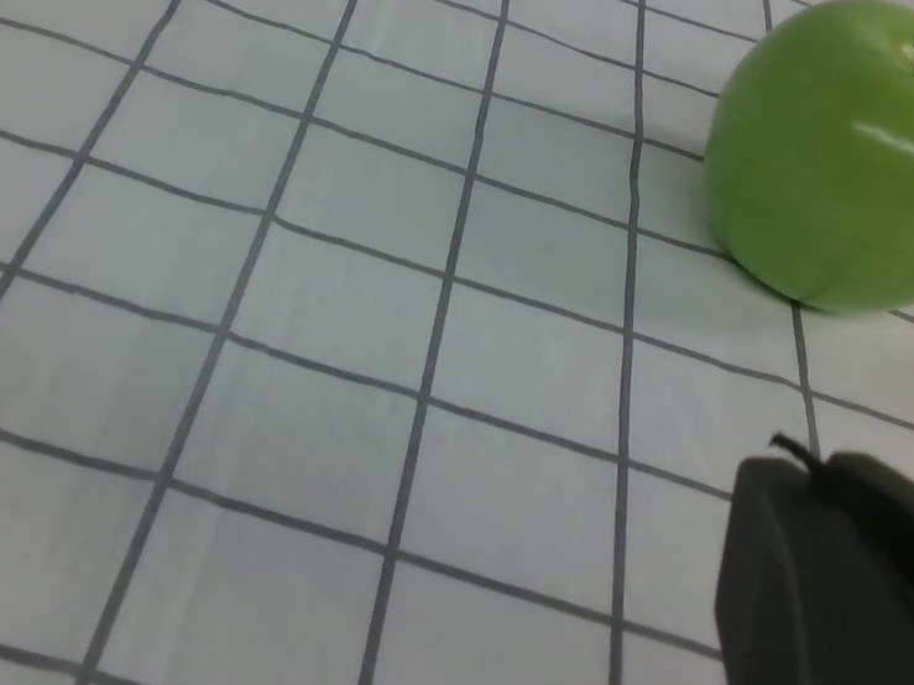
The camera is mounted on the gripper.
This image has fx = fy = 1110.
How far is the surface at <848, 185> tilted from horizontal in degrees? 73
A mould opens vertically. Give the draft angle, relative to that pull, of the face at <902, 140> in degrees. 40
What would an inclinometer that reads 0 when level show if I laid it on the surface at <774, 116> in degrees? 74
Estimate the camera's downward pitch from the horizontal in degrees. 48
